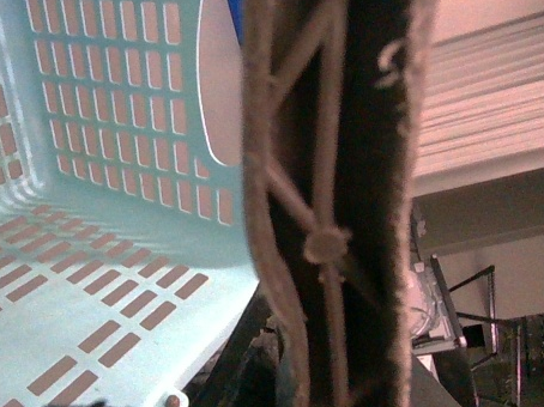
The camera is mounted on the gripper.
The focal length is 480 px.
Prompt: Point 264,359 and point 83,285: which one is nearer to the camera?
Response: Point 264,359.

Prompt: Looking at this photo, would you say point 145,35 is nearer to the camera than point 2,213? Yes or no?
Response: Yes.

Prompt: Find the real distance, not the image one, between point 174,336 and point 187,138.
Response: About 12.2cm.

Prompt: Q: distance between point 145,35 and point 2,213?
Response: About 16.5cm.

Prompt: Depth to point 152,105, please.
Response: About 30.1cm.

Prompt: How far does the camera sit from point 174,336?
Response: About 24.6cm.

